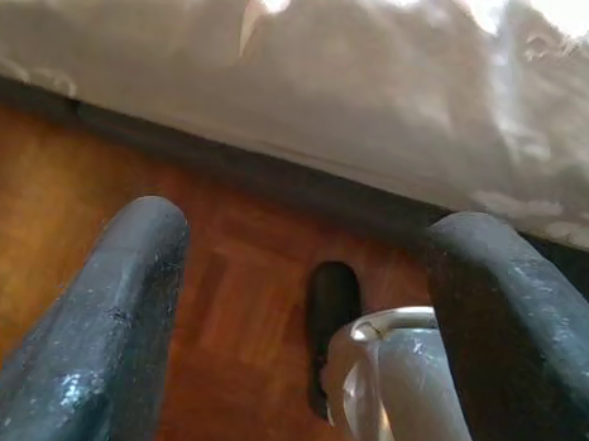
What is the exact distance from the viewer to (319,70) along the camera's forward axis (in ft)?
0.89

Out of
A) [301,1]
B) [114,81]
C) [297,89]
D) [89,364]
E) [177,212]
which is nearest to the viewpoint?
[89,364]

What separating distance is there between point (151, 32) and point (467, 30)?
16.6 centimetres

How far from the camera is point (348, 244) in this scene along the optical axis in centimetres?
69.5

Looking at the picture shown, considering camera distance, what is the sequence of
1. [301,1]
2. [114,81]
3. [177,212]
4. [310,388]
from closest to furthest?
[177,212]
[301,1]
[114,81]
[310,388]

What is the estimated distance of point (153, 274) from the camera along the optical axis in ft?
0.24

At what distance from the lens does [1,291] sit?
69.1cm

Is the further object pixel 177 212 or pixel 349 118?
pixel 349 118

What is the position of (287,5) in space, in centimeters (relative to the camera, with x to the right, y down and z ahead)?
(-0.4, -10.7, 24.9)

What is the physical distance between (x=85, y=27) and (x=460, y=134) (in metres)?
0.22

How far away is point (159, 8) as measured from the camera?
0.855 ft

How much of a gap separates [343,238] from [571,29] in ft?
1.54

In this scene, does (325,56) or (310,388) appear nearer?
(325,56)

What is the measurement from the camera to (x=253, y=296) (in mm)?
693

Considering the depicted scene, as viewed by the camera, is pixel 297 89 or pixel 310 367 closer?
pixel 297 89

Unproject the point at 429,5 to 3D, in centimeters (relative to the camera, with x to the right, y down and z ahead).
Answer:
(6.5, -10.4, 24.5)

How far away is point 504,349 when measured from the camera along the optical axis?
73 mm

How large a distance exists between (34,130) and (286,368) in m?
0.48

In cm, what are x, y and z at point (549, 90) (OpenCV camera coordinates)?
(12.9, -6.6, 26.0)

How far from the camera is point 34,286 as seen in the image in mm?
691

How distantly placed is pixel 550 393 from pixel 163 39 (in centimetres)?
26.5

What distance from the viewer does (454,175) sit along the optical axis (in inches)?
12.66

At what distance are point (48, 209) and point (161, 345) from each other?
696 mm
